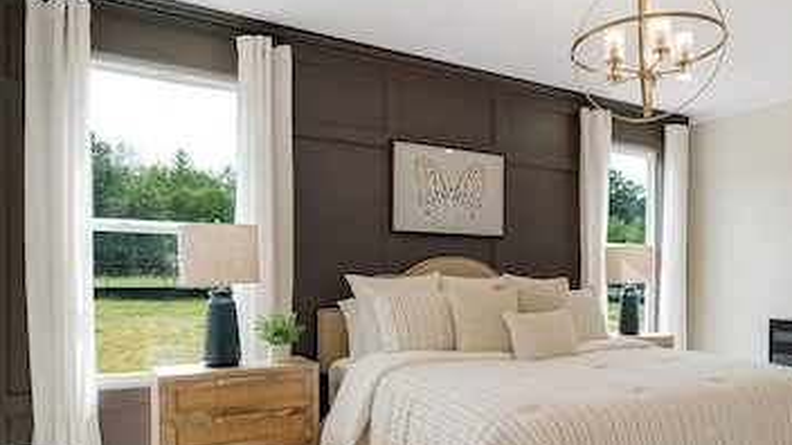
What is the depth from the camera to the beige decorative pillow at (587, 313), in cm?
390.8
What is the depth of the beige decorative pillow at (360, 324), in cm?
352.3
